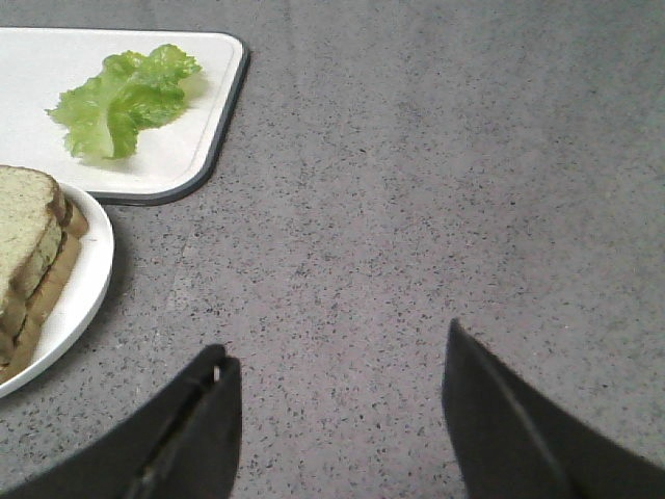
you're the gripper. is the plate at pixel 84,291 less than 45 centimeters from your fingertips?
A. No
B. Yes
B.

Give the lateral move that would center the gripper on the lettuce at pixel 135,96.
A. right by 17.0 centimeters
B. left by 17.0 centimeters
B.

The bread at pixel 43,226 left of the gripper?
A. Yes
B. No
A.

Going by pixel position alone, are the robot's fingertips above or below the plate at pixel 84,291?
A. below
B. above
A.

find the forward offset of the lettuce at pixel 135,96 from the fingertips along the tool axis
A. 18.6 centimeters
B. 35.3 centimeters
B.

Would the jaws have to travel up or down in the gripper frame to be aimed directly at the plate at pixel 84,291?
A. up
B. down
B.

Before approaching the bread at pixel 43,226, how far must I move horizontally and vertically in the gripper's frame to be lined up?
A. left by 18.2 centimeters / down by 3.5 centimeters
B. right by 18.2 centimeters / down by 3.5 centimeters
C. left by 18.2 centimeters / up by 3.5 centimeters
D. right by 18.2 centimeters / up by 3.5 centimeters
A.

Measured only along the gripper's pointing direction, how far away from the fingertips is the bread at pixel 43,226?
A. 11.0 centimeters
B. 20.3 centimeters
B.

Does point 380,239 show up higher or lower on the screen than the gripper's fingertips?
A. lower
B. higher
B.

